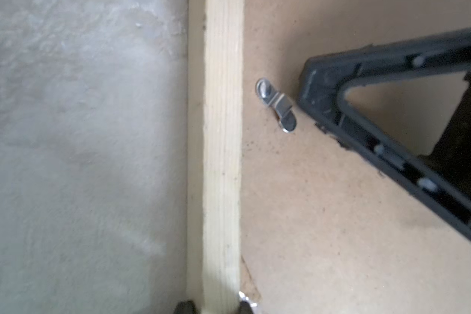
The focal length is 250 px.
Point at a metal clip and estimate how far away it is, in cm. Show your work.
Position in the image: (276, 100)
Edge pixels: (260, 78), (295, 126)
Size in pixels = √((295 − 260)² + (126 − 78)²) = 59 px
Physical size ≈ 2.4 cm
Depth = focal length × physical size / size in pixels = 250 × 2.4 / 59 = 10.2 cm
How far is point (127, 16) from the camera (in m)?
0.09
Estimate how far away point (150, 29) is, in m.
0.09
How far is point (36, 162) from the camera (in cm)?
8.2
